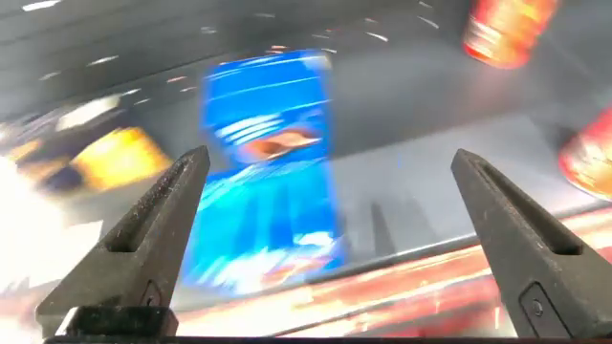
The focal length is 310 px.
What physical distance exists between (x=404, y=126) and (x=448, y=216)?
0.119 metres

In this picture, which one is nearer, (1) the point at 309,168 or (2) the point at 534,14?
(1) the point at 309,168

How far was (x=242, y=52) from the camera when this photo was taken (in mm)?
496

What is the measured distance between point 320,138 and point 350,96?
0.313 ft

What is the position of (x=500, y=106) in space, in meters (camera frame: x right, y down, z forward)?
(0.230, -0.082, 0.365)

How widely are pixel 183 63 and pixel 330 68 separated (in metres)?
0.242

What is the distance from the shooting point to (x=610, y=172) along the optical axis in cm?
27.8

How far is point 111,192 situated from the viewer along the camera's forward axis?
38.5cm

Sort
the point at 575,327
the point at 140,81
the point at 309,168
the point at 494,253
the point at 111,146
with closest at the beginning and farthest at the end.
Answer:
1. the point at 575,327
2. the point at 494,253
3. the point at 309,168
4. the point at 111,146
5. the point at 140,81

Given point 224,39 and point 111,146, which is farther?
point 224,39

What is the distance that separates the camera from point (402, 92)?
0.396 m

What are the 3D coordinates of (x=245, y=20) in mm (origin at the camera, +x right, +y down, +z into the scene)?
(-90, -233, 464)

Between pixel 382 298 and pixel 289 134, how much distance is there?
18.5cm

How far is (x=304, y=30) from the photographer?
486mm

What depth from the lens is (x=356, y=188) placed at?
34.1cm

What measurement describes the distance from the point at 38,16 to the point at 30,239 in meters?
0.275

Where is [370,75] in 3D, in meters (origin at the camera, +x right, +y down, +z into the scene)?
(0.087, -0.134, 0.417)

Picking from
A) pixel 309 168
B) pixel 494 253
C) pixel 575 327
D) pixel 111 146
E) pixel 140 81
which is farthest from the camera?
pixel 140 81

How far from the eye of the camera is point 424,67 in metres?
0.411

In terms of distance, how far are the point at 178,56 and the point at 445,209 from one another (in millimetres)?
444

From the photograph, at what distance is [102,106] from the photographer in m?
0.449

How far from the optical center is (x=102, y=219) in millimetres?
368

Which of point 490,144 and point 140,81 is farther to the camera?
point 140,81
